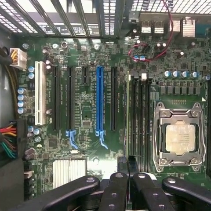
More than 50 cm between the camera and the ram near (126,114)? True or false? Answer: false
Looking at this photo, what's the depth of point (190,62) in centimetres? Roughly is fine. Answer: 25 cm
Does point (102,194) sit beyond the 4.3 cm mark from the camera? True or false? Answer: true
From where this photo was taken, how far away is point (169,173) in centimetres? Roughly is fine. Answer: 25 cm
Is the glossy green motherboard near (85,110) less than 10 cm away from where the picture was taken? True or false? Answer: false
